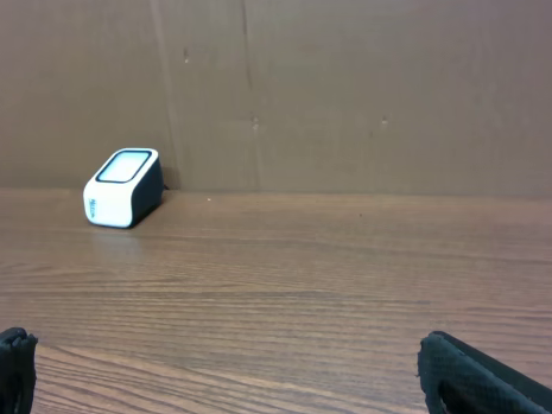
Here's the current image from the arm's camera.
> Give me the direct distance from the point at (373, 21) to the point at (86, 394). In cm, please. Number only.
53.2
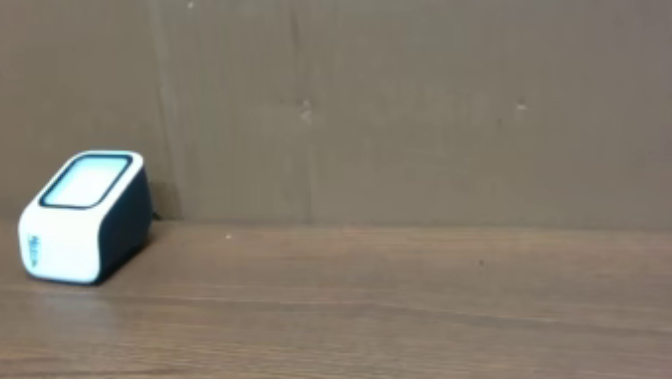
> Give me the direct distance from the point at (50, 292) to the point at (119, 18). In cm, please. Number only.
27.3
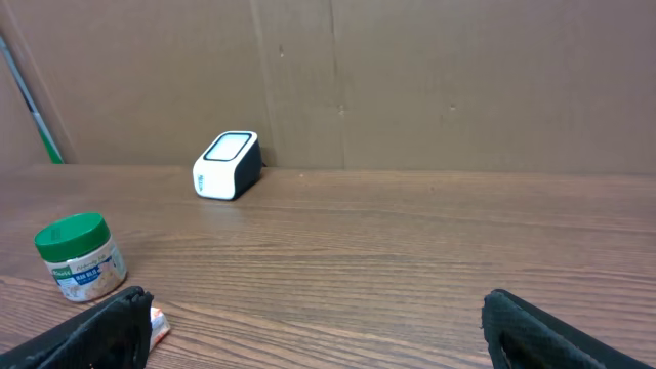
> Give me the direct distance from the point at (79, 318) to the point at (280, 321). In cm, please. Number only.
27.6
